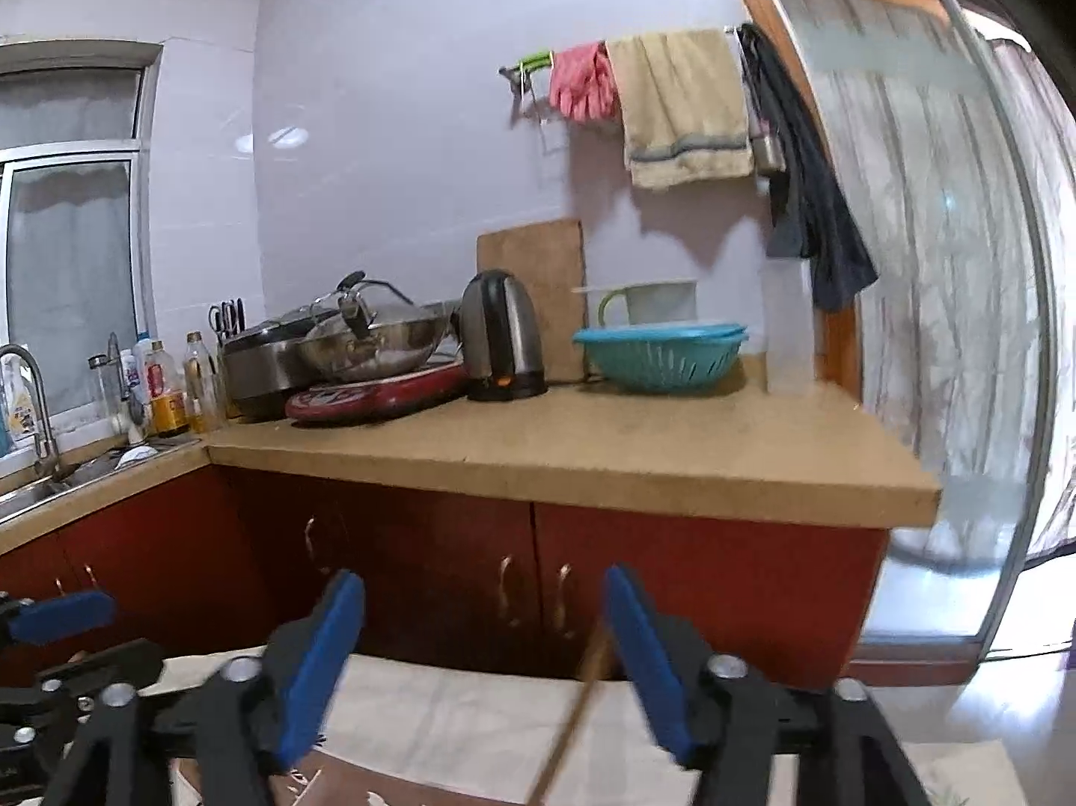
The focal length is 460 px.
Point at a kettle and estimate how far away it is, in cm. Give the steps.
Position in the image: (500, 333)
Edges: (461, 339), (538, 330)
Span in the image = √((538 − 461)² + (339 − 330)²) = 78 px
Physical span ≈ 13.7 cm
Depth = focal length × physical span ÷ span in the image = 460 × 13.7 ÷ 78 = 80.8 cm
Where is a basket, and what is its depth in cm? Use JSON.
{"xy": [637, 357], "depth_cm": 65.9}
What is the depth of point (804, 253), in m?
0.581
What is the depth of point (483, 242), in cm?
98.0
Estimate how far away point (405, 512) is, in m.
0.585
